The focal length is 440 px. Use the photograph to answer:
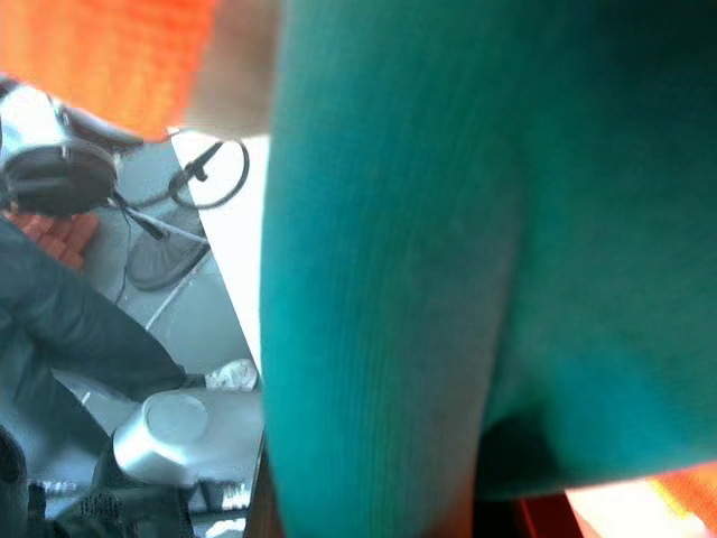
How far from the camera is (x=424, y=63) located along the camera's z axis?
0.150ft

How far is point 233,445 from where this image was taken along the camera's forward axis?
1.347 ft

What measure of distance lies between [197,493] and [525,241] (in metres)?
0.436

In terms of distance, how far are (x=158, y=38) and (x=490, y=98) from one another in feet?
0.216

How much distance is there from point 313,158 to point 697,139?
4.4cm

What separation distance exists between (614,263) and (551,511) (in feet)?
0.118

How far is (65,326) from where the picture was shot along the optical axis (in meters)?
0.748

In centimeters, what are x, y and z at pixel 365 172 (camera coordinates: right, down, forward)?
(0.1, -1.0, 4.8)

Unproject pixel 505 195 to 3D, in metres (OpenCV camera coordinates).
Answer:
(0.017, -0.008, 0.050)

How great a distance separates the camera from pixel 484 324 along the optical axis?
53mm

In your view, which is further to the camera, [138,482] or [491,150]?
[138,482]

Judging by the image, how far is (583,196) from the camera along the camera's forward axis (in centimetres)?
5.2

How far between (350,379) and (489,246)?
2.2 centimetres

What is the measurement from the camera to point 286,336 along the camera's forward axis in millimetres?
53

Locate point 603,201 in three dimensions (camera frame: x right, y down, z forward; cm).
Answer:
(3.0, -0.8, 5.2)

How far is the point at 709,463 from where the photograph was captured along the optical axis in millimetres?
59

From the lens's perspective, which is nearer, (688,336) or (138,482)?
(688,336)

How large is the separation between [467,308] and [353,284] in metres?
0.014

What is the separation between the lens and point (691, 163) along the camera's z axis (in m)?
0.050

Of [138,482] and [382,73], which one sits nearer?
[382,73]

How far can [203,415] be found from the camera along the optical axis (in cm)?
40.3
